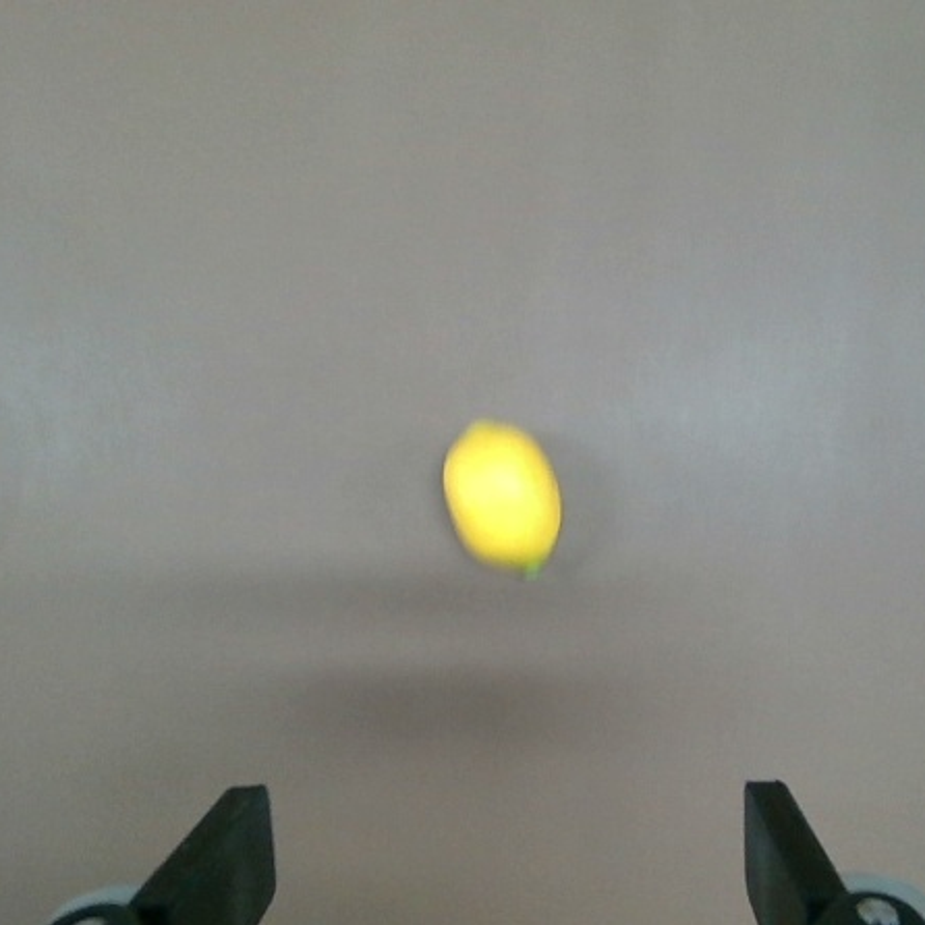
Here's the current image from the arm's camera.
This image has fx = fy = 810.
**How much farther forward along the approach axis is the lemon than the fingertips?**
10.5 inches.

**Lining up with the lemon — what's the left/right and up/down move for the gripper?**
0.7 inches left, 1.2 inches up.

